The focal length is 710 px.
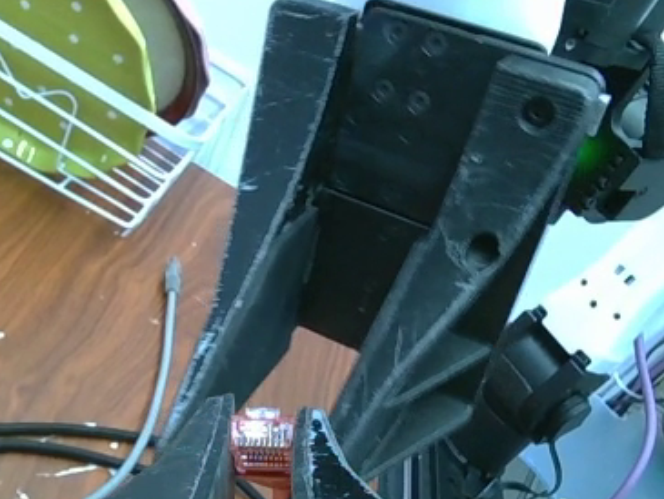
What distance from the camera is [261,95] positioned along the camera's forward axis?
18.4cm

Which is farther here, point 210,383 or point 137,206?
point 137,206

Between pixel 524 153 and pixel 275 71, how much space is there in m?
0.07

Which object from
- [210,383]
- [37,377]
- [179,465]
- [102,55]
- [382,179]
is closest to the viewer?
[179,465]

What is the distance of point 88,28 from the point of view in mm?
494

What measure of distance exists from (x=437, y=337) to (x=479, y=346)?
0.105ft

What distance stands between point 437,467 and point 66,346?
0.30 meters

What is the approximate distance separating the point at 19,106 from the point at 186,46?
15.2 cm

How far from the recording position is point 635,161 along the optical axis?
0.29 m

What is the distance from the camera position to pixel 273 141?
18.2cm

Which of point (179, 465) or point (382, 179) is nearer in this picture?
point (179, 465)

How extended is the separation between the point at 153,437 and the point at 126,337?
91 mm

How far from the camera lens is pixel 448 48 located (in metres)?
0.18

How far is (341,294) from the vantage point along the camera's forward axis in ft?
0.71

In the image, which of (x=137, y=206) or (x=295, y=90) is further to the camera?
(x=137, y=206)

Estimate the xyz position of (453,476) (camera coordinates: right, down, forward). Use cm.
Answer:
(9.9, 18.4, 56.7)

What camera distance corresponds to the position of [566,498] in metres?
0.65

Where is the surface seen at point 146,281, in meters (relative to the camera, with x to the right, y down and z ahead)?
(-0.149, 0.026, 0.563)

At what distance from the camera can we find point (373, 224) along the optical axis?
202mm

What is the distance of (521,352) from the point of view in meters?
0.54

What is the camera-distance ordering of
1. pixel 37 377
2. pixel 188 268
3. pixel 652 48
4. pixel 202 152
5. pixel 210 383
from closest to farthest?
pixel 210 383, pixel 652 48, pixel 37 377, pixel 188 268, pixel 202 152

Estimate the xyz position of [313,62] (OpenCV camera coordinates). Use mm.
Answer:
(-5, -46, 180)

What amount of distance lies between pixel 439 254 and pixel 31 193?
480 millimetres
